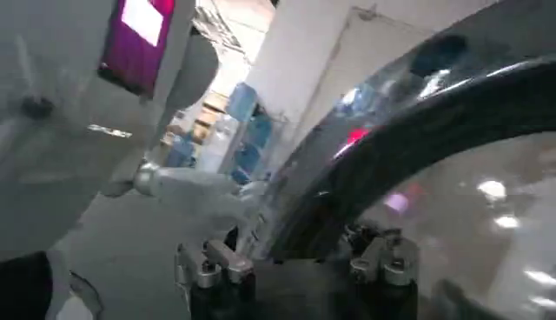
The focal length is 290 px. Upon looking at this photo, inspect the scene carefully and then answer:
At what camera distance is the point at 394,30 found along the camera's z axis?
271.5 centimetres

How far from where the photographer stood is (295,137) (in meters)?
2.916
